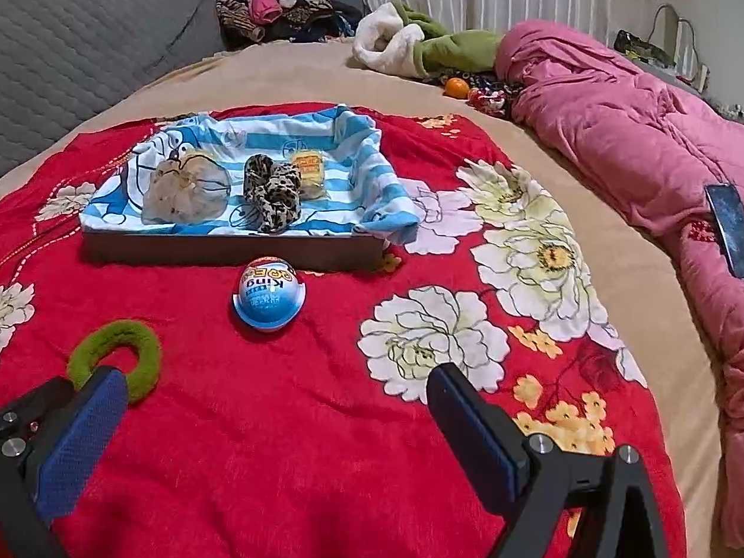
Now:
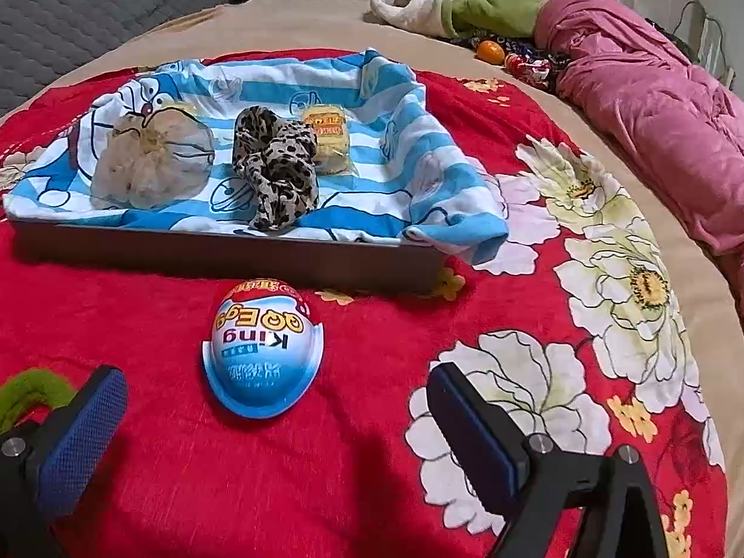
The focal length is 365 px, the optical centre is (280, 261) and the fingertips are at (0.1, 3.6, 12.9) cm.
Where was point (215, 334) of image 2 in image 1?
[241, 286]
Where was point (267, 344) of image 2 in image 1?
[272, 284]
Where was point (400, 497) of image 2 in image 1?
[355, 378]
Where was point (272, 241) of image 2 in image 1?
[272, 238]
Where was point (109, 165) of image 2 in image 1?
[158, 195]
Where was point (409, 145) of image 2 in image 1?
[364, 175]
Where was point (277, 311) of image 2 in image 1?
[277, 269]
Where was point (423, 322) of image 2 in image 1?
[370, 284]
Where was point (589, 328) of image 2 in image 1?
[495, 284]
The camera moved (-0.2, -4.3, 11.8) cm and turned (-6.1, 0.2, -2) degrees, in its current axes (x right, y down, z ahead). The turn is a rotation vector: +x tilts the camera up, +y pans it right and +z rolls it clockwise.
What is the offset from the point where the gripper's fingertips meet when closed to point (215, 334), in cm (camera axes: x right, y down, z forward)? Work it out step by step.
In image 1: (241, 286)
Lens distortion: small
Without the rotation = (241, 286) rotated by (6.1, -0.2, 2) degrees = (240, 246)
Shift in y = 246 - 334 = -88 px
Pixels from centre = 246 - 261 = -15 px
Depth = (focal length * move down - pixels from centre * move ahead) / shift = (365 * (-4.3) - (-15) * 11.8) / (-88) = (-1569.5 - (-177)) / (-88) = -1392.5 / (-88) = 15.8 cm
Right of the camera = (x - centre x) * depth / focal length = (215 - 280) * 15.8 / 365 = -2.8 cm
Down from the camera = (y - centre y) * depth / focal length = (334 - 261) * 15.8 / 365 = 3.2 cm
Offset = (right, down, depth) - fingertips = (-2.8, 3.2, 15.8) - (0.1, 3.6, 12.9) = (-2.9, -0.4, 2.9) cm
Would closing now pinch that exact spot? no
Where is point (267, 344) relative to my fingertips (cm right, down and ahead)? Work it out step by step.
In image 1: (272, 284)
Lens distortion: small
Without the rotation = (272, 284) rotated by (6.1, -0.2, 2) degrees = (271, 245)
Shift in y = 245 - 344 = -99 px
Pixels from centre = 245 - 261 = -16 px
Depth = (focal length * move down - pixels from centre * move ahead) / shift = (365 * (-4.3) - (-16) * 11.8) / (-99) = (-1569.5 - (-188.8)) / (-99) = -1380.7 / (-99) = 13.9 cm
Right of the camera = (x - centre x) * depth / focal length = (267 - 280) * 13.9 / 365 = -0.5 cm
Down from the camera = (y - centre y) * depth / focal length = (344 - 261) * 13.9 / 365 = 3.2 cm
Offset = (right, down, depth) - fingertips = (-0.5, 3.2, 13.9) - (0.1, 3.6, 12.9) = (-0.6, -0.4, 1.0) cm
Would closing now pinch that exact spot? maybe
